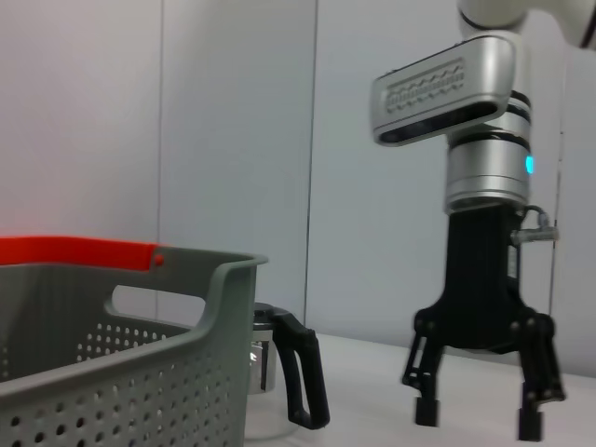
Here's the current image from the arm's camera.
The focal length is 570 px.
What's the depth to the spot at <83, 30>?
About 55 cm.

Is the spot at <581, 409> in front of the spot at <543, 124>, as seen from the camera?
Yes.

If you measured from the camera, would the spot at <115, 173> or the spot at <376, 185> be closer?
The spot at <115, 173>.

